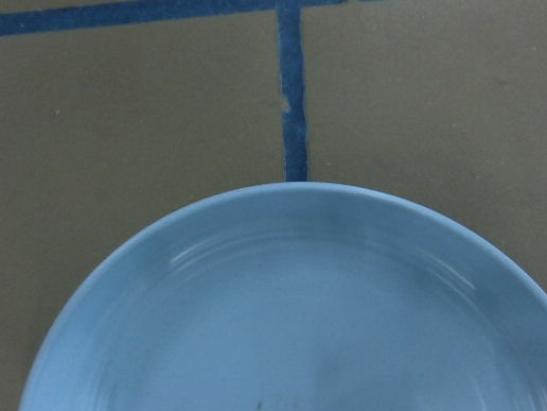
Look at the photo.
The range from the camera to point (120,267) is 17.0 cm.
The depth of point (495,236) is 18.4 cm.
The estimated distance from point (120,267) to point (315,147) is 8.6 cm.
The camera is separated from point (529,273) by 18.2 cm.
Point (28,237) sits 20.0 cm from the camera.
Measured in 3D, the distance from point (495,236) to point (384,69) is 7.6 cm.
